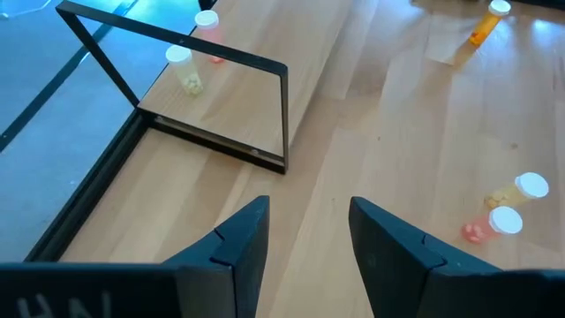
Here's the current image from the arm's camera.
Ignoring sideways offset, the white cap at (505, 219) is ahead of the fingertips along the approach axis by 0.148 metres.
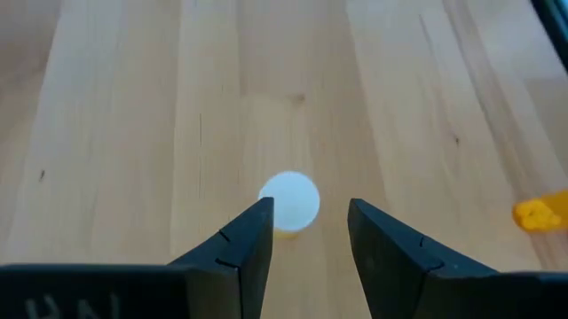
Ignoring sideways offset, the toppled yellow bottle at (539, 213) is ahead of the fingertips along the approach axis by 0.068 metres.
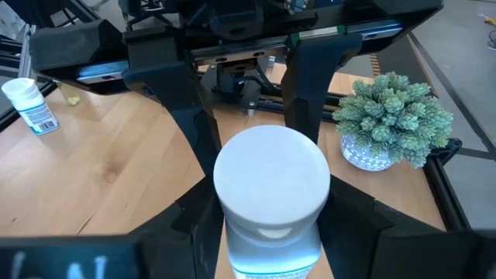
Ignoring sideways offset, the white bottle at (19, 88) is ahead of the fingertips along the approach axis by 0.275 metres.
